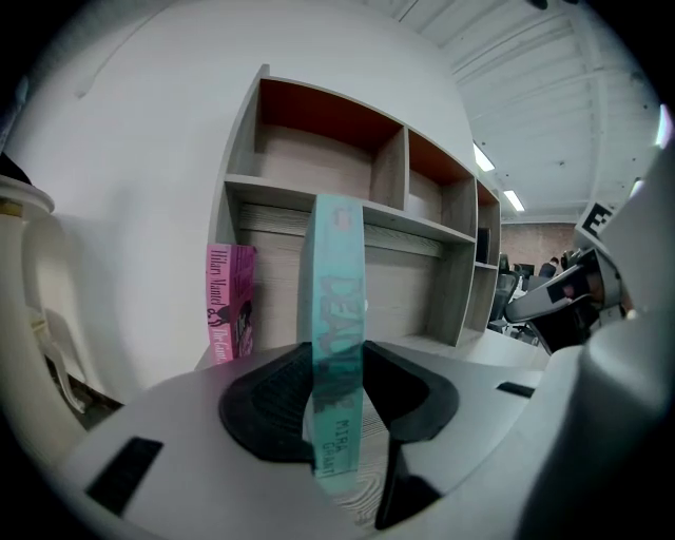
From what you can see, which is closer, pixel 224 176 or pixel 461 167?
pixel 224 176

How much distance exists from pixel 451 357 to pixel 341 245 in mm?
490

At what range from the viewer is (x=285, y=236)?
1.081 ft

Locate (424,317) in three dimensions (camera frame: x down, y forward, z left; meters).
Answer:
(0.181, 0.517, -0.318)

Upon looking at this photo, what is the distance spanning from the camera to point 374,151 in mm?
370

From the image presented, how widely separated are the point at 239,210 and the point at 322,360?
30.6cm

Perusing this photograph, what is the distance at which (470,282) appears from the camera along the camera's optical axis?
0.390m

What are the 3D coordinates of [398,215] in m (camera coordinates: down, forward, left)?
(-0.096, 0.273, -0.114)

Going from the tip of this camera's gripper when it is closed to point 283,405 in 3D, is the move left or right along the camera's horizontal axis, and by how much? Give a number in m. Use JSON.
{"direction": "left", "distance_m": 0.033}

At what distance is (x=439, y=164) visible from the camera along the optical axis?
363 millimetres

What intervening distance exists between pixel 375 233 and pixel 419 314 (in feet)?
1.094

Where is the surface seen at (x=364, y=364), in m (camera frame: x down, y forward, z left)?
(0.063, 0.093, -0.018)

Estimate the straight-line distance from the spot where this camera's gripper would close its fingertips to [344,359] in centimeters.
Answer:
1.7

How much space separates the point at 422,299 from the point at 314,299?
0.517 metres

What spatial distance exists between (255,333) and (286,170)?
1.246ft

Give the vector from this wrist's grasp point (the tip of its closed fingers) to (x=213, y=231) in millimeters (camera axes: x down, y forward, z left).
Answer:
(-101, 65, 167)

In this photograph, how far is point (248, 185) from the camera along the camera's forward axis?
191 millimetres

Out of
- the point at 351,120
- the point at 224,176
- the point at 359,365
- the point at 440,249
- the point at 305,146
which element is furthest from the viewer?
the point at 440,249

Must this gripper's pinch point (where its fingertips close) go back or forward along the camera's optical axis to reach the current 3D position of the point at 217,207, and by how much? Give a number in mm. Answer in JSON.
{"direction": "forward", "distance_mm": 63}

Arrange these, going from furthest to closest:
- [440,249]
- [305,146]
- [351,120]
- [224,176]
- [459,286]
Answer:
[440,249] → [459,286] → [305,146] → [351,120] → [224,176]

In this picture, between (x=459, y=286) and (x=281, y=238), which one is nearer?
(x=281, y=238)

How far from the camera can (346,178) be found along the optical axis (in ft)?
1.198

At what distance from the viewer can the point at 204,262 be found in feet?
0.931

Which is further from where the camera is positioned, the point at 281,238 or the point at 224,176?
the point at 281,238

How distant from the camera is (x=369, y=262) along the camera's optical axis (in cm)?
41.0

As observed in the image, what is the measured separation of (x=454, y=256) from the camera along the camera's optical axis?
45.1 centimetres

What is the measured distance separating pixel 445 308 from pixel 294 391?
55.9 cm
